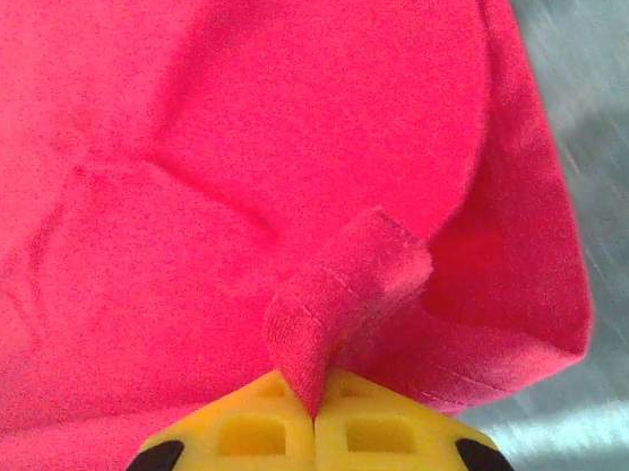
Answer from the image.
Give the range difference of the spot at pixel (304, 244) relative to the spot at pixel (485, 317). I need it in m.
=> 0.035
Which of these is closer to the viewer: the spot at pixel (380, 113) or the spot at pixel (208, 114)?
=> spot at pixel (380, 113)
Given the spot at pixel (325, 281) and the spot at pixel (569, 469), return the one closer to the camera.
=> spot at pixel (325, 281)
What's the depth to the spot at pixel (363, 380), in m?
=> 0.084
In the actual world, the spot at pixel (485, 317) is how far from the spot at pixel (325, 281), in m?
=> 0.081
I want to know how far the spot at pixel (208, 114) is from the spot at pixel (569, 469). I need it in m.
=> 0.185
